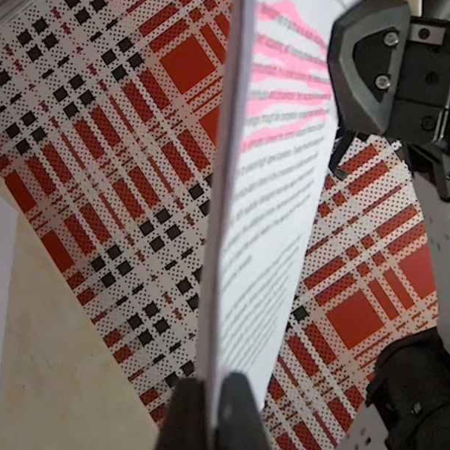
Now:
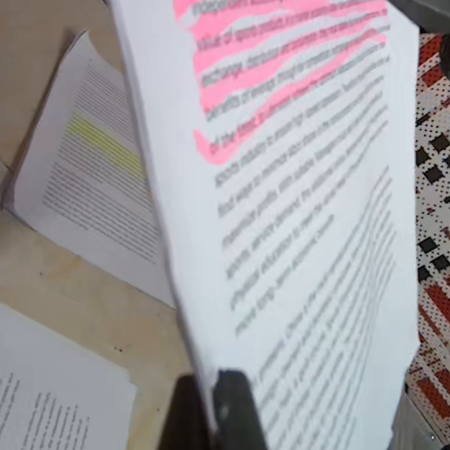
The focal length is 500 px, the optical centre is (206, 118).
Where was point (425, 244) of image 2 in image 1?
hidden
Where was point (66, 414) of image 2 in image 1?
out of view
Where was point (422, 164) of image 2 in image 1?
hidden
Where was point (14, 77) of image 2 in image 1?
out of view
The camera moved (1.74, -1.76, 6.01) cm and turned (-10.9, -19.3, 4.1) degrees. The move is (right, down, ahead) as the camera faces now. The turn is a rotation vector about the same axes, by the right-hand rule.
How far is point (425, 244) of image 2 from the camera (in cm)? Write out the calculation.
Same point in image 1: hidden, so can't triangulate
Estimated depth: about 75.4 cm
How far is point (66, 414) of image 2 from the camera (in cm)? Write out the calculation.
Same point in image 1: out of view, so can't triangulate
Estimated depth: about 38.2 cm
